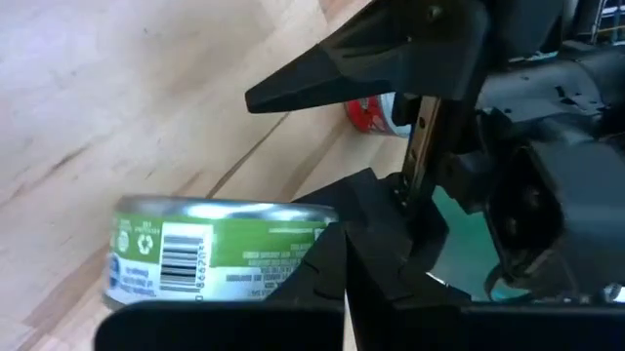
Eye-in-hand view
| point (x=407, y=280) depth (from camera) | 0.066 metres |
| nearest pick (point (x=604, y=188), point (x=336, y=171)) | point (x=604, y=188) |
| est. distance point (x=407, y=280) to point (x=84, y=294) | 0.131 metres |
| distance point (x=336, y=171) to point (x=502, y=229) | 0.125 metres |
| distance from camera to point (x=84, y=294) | 0.127 metres |
